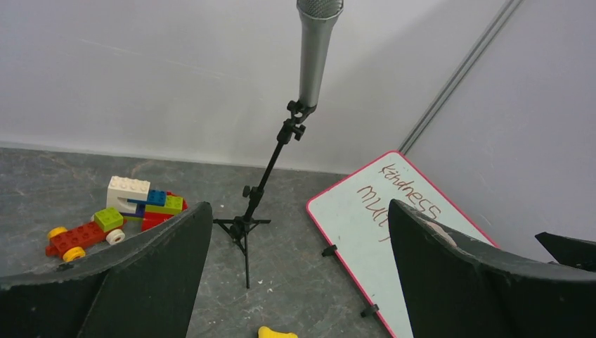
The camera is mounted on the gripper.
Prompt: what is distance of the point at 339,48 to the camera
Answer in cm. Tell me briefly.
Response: The point at 339,48 appears at a camera distance of 75.1 cm.

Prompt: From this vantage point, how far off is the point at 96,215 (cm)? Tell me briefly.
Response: The z-distance from the camera to the point at 96,215 is 50.4 cm.

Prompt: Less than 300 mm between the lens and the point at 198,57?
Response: No

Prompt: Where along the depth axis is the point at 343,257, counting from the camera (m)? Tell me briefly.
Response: In this image, the depth of the point at 343,257 is roughly 0.691 m.

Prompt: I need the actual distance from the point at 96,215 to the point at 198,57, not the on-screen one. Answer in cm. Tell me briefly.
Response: As the crow flies, the point at 96,215 to the point at 198,57 is 36.4 cm.

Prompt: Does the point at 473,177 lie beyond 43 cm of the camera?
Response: Yes

